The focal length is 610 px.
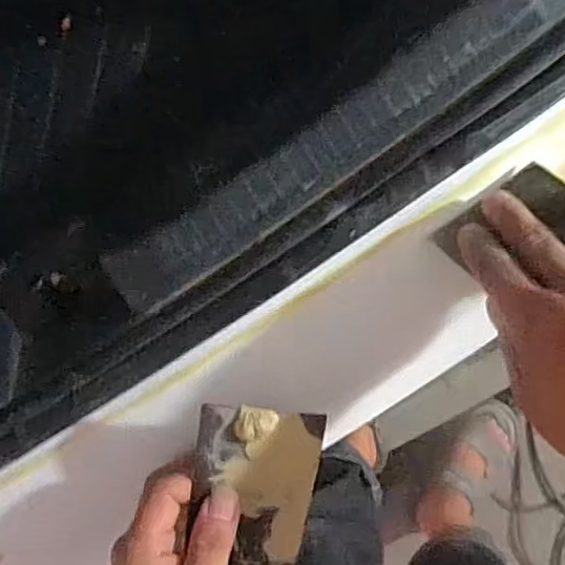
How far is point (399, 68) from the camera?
314 millimetres

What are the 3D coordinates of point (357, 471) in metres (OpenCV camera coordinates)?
(0.103, 0.258, 0.844)

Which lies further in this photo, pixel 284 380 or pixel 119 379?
pixel 284 380

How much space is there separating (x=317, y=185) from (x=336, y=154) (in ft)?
0.065

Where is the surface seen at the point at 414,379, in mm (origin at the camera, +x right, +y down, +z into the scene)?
(86, 63, 399)

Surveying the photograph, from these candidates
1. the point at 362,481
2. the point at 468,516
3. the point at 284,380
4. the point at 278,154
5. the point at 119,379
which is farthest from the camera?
the point at 468,516

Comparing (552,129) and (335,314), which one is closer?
(552,129)

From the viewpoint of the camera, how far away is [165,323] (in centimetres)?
36.3

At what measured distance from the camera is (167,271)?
35.6 centimetres

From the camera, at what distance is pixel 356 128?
324 mm

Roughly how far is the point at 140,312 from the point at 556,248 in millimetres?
228

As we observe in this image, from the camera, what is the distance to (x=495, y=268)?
0.300 metres

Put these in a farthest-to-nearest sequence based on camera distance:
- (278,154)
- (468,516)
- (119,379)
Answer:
(468,516), (119,379), (278,154)

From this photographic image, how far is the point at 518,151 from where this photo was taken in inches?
14.00

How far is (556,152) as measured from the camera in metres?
0.352

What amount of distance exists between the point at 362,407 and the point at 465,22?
239 millimetres

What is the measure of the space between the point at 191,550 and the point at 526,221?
0.818ft

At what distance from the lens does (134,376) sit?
1.186 feet

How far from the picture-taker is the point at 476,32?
30.8cm

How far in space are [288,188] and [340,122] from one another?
0.045 meters

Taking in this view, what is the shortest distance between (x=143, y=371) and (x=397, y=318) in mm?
161

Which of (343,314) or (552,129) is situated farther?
(343,314)

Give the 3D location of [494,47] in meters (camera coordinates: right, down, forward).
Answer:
(0.110, -0.122, 0.312)
